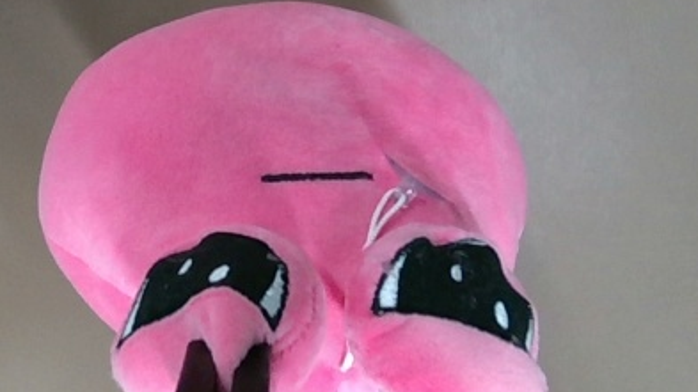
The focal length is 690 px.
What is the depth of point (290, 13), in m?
0.262
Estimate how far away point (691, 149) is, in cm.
45.1
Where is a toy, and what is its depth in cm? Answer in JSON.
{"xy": [283, 174], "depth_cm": 21.7}
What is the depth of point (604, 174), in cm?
46.3
